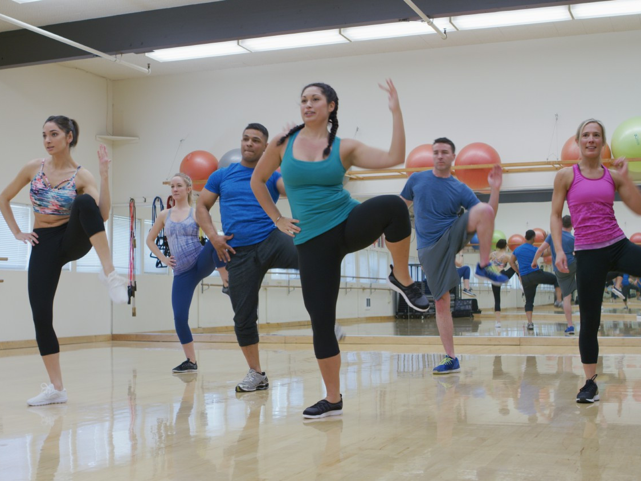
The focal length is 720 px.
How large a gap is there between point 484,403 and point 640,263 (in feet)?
3.36

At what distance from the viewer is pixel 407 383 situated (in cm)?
449

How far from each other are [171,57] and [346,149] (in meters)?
7.75

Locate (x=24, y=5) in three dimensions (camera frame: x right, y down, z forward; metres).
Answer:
(-3.47, -2.75, 8.42)

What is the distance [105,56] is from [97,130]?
260 centimetres

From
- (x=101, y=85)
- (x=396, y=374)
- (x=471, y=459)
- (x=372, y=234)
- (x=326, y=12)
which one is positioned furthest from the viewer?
(x=101, y=85)

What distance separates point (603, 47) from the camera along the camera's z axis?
9139 millimetres

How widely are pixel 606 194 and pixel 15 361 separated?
5.66m

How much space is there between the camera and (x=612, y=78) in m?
9.05

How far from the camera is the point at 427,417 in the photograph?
3.18 m

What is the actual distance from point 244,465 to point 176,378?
2837mm

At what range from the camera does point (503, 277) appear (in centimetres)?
525

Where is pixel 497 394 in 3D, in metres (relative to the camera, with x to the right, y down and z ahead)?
(0.96, 0.83, 3.93)

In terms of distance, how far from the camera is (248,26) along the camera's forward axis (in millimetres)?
8274

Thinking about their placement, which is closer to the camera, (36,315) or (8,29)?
(36,315)

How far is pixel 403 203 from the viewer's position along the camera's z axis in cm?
300

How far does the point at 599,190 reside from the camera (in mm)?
3712

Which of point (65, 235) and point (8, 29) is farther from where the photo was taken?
point (8, 29)

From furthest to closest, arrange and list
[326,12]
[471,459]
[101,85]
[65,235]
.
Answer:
[101,85] > [326,12] > [65,235] > [471,459]

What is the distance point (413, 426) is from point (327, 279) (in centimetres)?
70

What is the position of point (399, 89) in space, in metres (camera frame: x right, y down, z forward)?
(1.09, -2.09, 10.04)

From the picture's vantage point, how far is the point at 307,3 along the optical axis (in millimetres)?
8046

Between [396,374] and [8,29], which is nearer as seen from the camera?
[396,374]
